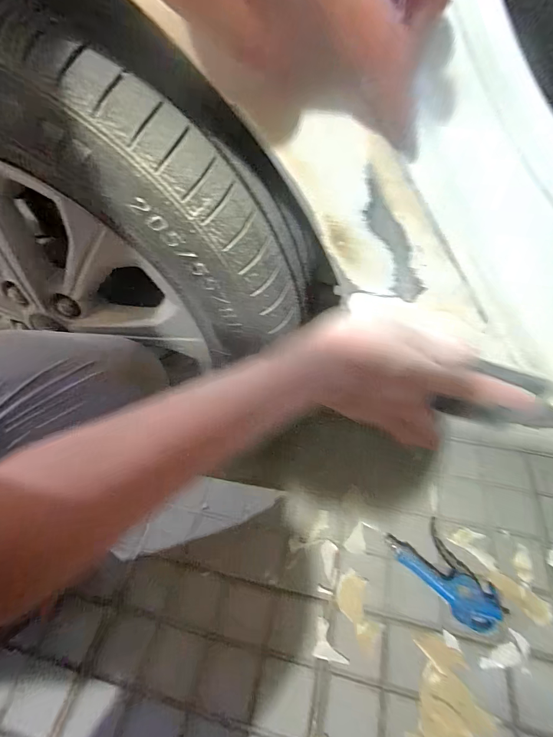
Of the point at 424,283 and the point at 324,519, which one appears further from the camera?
the point at 324,519

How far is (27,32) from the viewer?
9.05 inches

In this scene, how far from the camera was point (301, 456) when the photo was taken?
0.65 meters

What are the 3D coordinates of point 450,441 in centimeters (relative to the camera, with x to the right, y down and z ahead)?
(30.6, 12.8, 63.9)

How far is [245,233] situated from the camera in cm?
30.0

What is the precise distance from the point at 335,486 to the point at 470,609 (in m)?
0.24

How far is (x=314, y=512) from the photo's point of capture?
584 mm

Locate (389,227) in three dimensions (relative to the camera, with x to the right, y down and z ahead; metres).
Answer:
(0.067, -0.083, 0.214)

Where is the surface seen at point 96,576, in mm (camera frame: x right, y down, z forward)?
(-265, 306, 536)

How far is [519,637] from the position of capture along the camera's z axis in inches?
18.45

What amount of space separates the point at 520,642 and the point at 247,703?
1.150ft

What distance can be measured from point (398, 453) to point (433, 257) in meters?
0.48

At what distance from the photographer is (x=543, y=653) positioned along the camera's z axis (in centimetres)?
45.6

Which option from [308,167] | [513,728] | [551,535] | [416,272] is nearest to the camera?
[308,167]

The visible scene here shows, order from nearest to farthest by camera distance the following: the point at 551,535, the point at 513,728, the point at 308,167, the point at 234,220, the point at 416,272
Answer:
the point at 308,167 → the point at 416,272 → the point at 234,220 → the point at 513,728 → the point at 551,535

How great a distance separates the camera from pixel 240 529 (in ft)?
1.89

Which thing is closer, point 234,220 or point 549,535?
point 234,220

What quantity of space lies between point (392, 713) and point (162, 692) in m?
0.28

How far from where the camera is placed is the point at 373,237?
0.727 ft

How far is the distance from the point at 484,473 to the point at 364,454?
197mm

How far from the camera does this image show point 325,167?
195 mm

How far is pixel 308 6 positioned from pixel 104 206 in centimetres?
21.0

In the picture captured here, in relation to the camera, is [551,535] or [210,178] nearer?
[210,178]
